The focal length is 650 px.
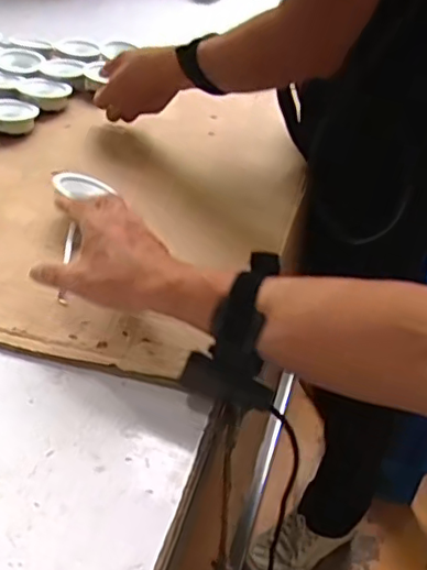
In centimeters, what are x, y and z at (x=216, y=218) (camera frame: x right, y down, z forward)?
(0.3, -7.5, 71.6)

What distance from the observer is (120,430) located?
49.0 centimetres

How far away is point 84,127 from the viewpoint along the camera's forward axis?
86.1 centimetres

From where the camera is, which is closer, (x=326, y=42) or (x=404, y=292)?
(x=404, y=292)

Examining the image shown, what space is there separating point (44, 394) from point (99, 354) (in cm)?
5.6

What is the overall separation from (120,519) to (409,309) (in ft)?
0.77

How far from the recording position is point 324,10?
55.5cm

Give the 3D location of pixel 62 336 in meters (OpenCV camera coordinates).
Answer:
(-0.131, 0.044, 0.562)

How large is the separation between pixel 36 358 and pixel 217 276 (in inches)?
7.02

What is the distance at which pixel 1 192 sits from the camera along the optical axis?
0.73 metres

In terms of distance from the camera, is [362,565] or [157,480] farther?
[362,565]

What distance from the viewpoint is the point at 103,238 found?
502mm

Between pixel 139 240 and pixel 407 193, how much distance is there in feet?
1.64

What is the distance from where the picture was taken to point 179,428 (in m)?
0.49

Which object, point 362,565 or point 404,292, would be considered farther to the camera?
point 362,565

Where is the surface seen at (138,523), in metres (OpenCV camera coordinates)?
(-0.050, 0.158, 0.436)

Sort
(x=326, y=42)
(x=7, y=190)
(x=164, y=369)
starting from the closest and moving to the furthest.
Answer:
(x=164, y=369) → (x=326, y=42) → (x=7, y=190)

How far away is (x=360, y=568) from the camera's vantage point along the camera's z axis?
122.7 cm

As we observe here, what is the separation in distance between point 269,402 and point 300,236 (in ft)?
0.74

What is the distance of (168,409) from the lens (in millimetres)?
510

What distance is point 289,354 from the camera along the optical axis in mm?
435

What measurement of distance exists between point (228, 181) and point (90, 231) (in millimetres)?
305

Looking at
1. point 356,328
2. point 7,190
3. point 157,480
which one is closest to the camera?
point 356,328
